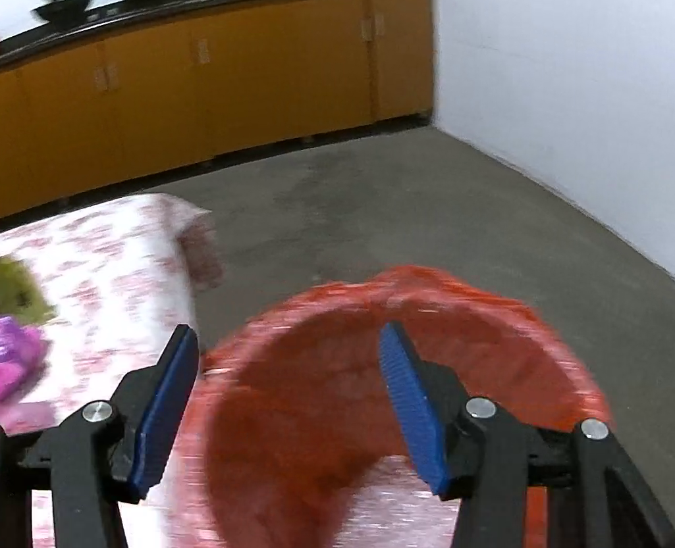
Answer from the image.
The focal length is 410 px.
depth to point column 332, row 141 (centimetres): 192
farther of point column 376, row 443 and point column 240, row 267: point column 240, row 267
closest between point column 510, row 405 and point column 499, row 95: point column 510, row 405
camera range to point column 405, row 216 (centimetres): 136
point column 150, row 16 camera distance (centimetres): 121
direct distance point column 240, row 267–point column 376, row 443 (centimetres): 87
